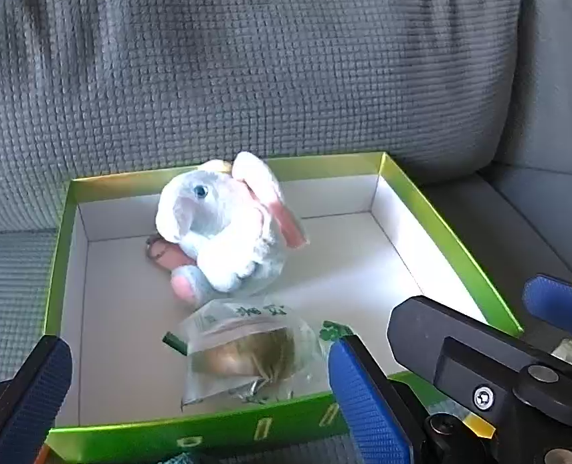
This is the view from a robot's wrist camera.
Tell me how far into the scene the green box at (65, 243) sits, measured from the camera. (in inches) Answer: Seen from the camera, the green box at (65, 243) lies at a depth of 9.8 in.
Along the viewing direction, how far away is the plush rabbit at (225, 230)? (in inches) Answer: The plush rabbit at (225, 230) is at a depth of 10.5 in.
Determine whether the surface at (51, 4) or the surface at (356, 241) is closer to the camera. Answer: When the surface at (51, 4) and the surface at (356, 241) are compared by distance to the camera, the closer is the surface at (51, 4).
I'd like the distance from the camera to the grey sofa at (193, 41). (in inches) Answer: In camera coordinates, the grey sofa at (193, 41) has a depth of 10.6 in.
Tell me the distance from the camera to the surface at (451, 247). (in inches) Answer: The camera is separated from the surface at (451, 247) by 11.2 in.
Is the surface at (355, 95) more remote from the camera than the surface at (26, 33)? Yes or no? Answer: Yes
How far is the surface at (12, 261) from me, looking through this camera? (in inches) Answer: The surface at (12, 261) lies at roughly 11.7 in from the camera.
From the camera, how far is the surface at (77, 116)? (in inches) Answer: The camera sees the surface at (77, 116) at a depth of 9.9 in.
